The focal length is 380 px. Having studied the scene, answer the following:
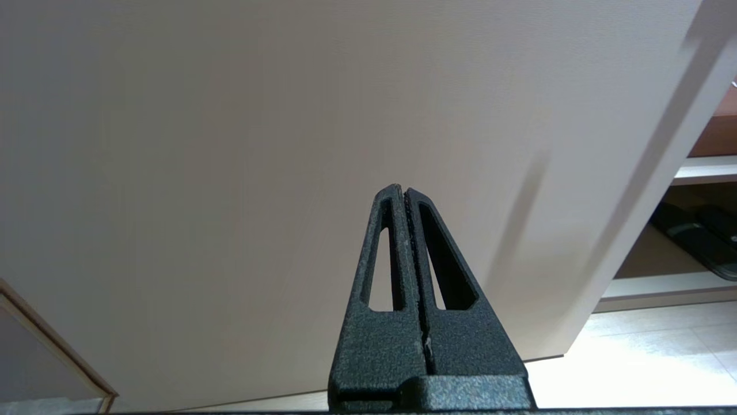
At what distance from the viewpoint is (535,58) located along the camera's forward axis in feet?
1.287

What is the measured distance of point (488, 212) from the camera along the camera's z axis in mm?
522

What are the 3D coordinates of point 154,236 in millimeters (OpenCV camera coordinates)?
(-263, 29, 476)

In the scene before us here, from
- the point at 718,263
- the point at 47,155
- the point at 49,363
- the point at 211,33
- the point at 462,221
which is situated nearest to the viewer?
the point at 211,33

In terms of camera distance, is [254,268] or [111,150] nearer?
[111,150]

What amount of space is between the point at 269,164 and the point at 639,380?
90.4 cm

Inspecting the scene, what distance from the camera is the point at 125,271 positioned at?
0.506 m

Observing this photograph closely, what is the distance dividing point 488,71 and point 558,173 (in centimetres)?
18.8

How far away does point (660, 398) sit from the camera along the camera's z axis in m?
0.774

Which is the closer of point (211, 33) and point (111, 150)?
point (211, 33)

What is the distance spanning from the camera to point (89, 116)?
0.373 metres

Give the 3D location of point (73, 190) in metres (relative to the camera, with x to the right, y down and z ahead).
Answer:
(-0.325, -0.025, 0.422)

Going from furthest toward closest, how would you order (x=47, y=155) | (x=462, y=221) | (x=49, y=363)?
(x=49, y=363), (x=462, y=221), (x=47, y=155)

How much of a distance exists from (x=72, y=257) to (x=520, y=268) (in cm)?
64.6

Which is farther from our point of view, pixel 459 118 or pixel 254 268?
pixel 254 268

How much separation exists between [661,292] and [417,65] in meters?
0.921

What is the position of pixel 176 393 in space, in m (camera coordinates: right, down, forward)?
(-0.359, 0.349, 0.724)

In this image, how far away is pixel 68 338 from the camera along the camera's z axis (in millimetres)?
583

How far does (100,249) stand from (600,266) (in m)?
0.764

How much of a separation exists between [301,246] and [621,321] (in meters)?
0.846

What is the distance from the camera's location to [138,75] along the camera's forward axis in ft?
1.164

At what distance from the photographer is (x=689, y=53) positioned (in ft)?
1.355

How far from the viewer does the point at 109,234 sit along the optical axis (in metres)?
0.466
